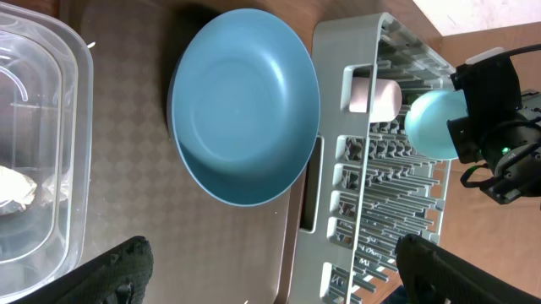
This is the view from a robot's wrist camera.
Q1. If you want to line up with the light-blue bowl at (440, 106), is it a left or a right move?
A1. The answer is right.

Q2. How far is the light-blue bowl at (440, 106) beyond where the jaws currently end, along the gripper axis in mm?
A2. About 327 millimetres.

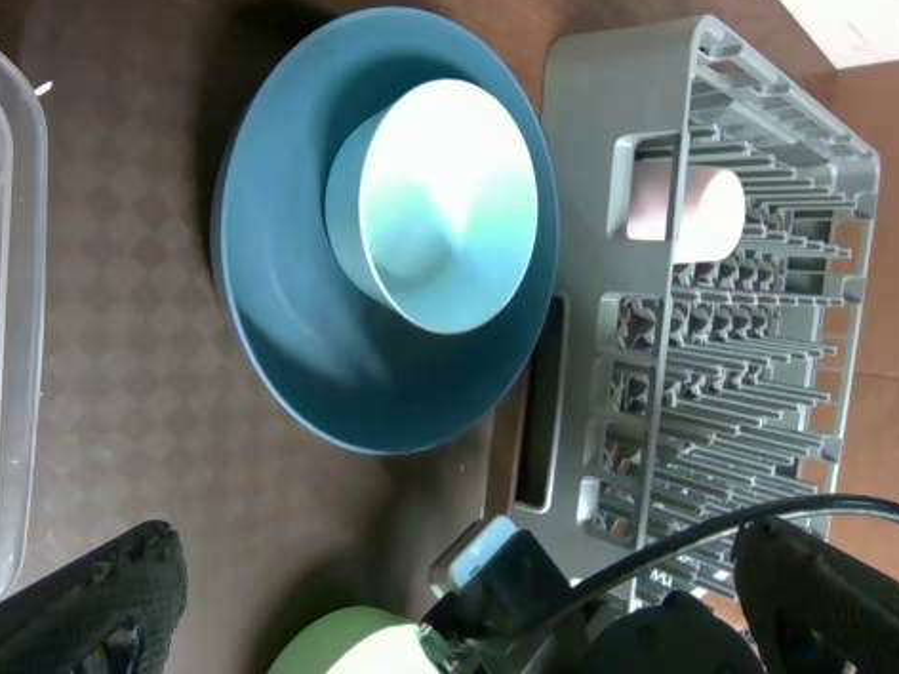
Q3. If you want to line up with the cup at (433, 176), is it a left or a right move?
A3. The answer is left.

Q4. How far is the cup at (433, 176) beyond where the jaws currently end, along the gripper axis in mm?
A4. About 273 millimetres.

